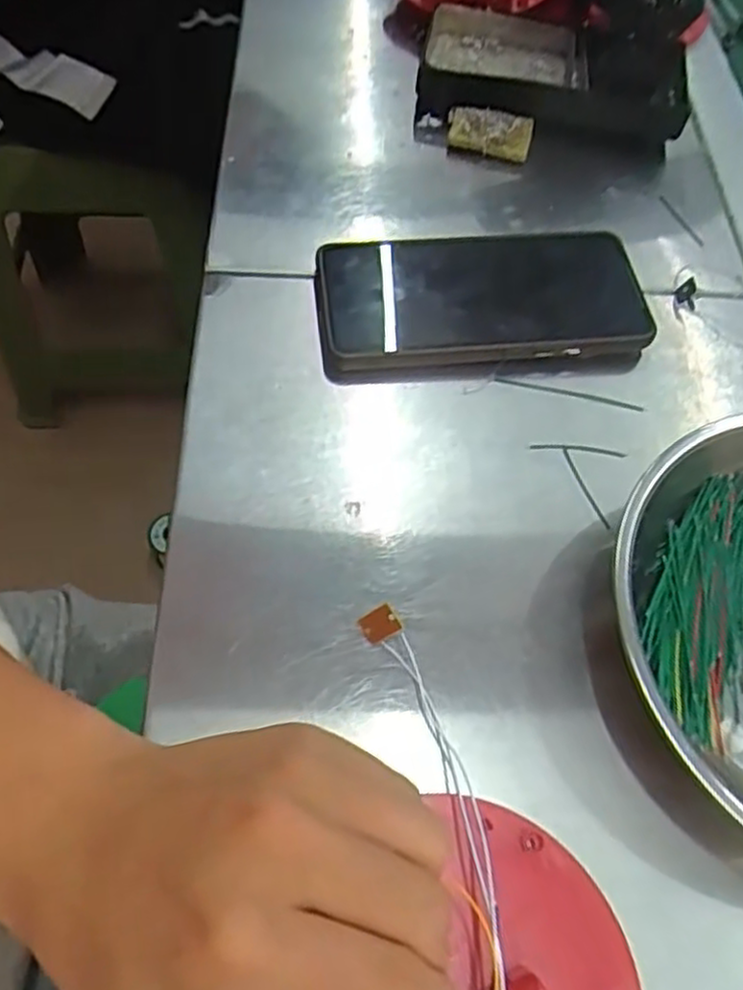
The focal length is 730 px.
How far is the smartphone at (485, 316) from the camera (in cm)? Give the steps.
Edges: (316, 314), (643, 292)
Actual span parallel to the image plane ≈ 16.7 cm
Span in pixels = √((643 − 316)² + (314 − 292)²) = 328 px
Depth = focal length × actual span ÷ span in pixels = 730 × 16.7 ÷ 328 = 37.2 cm
